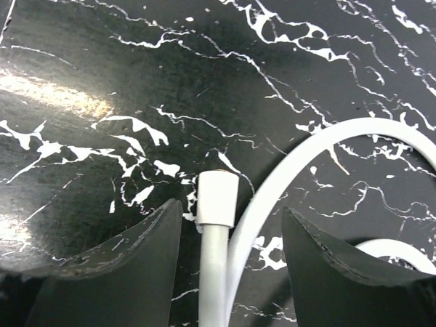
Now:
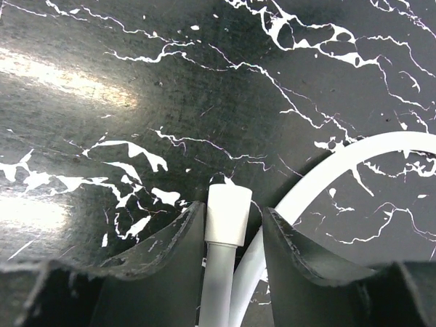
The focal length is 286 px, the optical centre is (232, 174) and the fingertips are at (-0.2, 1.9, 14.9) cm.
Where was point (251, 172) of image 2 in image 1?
[241, 149]
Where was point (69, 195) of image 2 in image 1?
[79, 164]
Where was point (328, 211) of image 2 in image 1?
[310, 187]
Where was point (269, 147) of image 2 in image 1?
[257, 128]
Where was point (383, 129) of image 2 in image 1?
[354, 116]
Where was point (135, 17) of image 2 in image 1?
[136, 6]
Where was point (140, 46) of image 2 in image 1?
[142, 32]
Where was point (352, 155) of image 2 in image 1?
[329, 136]
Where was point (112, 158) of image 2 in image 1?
[118, 131]
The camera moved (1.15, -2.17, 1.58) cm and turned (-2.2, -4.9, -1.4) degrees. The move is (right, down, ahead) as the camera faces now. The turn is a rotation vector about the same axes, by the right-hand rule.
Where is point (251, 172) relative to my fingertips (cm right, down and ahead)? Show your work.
Match in image 1: (241, 149)
Lens distortion: small
With the camera's turn undone = (241, 149) rotated by (2.2, 4.9, 1.4) degrees = (266, 138)
Disparity in y = 138 − 172 = -34 px
Pixels from centre = 138 − 174 = -36 px
Depth = (focal length × move down − pixels from centre × move ahead) ÷ disparity = (286 × (-2.17) − (-36) × 1.58) ÷ (-34) = (-620.62 − (-56.88)) ÷ (-34) = -563.74 ÷ (-34) = 16.6 cm
Right of the camera = (x − centre x) × depth ÷ focal length = (251 − 232) × 16.6 ÷ 286 = 1.1 cm
Down from the camera = (y − centre y) × depth ÷ focal length = (172 − 174) × 16.6 ÷ 286 = -0.1 cm
From the fingertips = (right, down, depth) − fingertips = (1.1, -0.1, 16.6) − (-0.2, 1.9, 14.9) = (1.3, -2.0, 1.7) cm
Would the fingertips close on that exact spot? no
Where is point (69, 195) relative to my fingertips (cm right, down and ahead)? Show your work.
Match in image 1: (79, 164)
Lens distortion: small
With the camera's turn undone = (79, 164) rotated by (2.2, 4.9, 1.4) degrees = (109, 150)
Disparity in y = 150 − 195 = -45 px
Pixels from centre = 150 − 174 = -24 px
Depth = (focal length × move down − pixels from centre × move ahead) ÷ disparity = (286 × (-2.17) − (-24) × 1.58) ÷ (-45) = (-620.62 − (-37.92)) ÷ (-45) = -582.7 ÷ (-45) = 12.9 cm
Right of the camera = (x − centre x) × depth ÷ focal length = (69 − 232) × 12.9 ÷ 286 = -7.4 cm
Down from the camera = (y − centre y) × depth ÷ focal length = (195 − 174) × 12.9 ÷ 286 = 0.9 cm
From the fingertips = (right, down, depth) − fingertips = (-7.4, 0.9, 12.9) − (-0.2, 1.9, 14.9) = (-7.2, -1.0, -2.0) cm
Would the fingertips close on that exact spot? no
